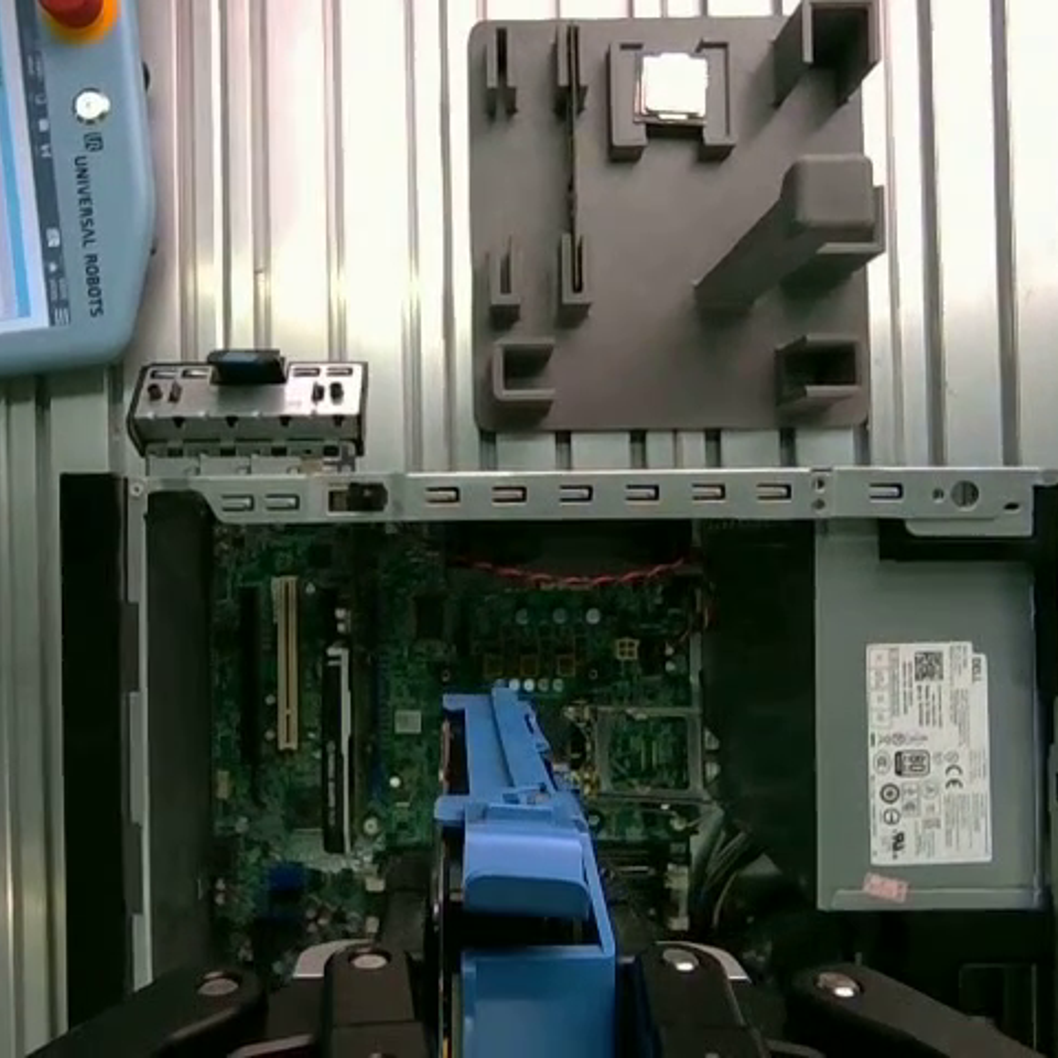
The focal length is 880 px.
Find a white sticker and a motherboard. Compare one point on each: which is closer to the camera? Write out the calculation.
White sticker: pixel (929, 688), depth ~ 30.3 cm
Motherboard: pixel (347, 629), depth ~ 38.0 cm
Compare the depths: 30.3 < 38.0
Closer: white sticker
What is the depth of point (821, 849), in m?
0.30
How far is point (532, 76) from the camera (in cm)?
45.5
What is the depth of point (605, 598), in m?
0.45
